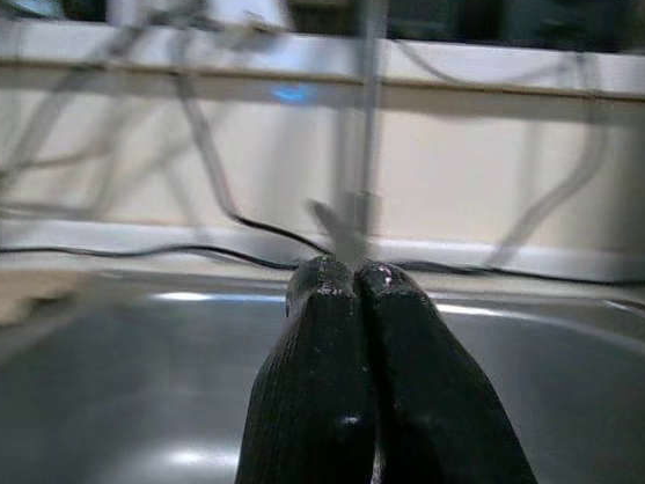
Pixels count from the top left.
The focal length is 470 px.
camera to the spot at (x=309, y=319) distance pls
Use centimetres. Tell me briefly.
It's 7.0cm away.

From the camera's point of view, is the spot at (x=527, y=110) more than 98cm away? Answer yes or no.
No

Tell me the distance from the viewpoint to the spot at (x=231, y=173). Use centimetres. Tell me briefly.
Roughly 50.7cm from the viewpoint.

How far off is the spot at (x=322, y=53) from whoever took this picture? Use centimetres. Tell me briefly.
The spot at (x=322, y=53) sits about 45.2cm away.

